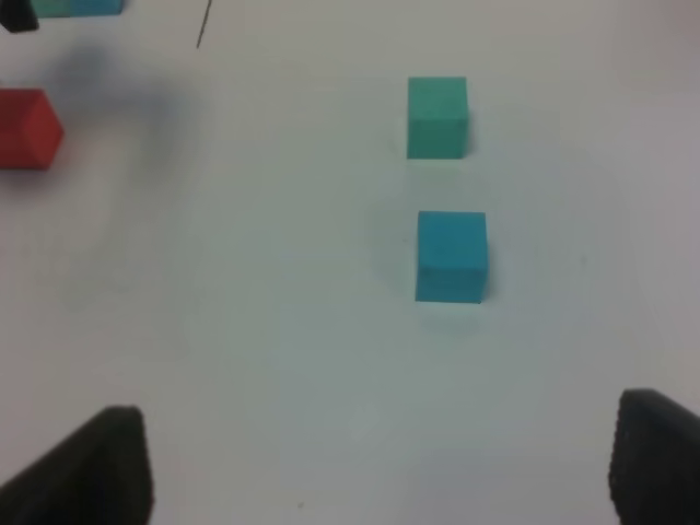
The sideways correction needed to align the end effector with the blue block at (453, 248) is 0.06 m to the right.
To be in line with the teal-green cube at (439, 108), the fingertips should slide 0.07 m to the right.
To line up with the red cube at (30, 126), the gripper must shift left.
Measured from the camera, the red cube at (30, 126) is 0.46 m away.
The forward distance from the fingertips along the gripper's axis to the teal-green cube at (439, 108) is 0.35 m.
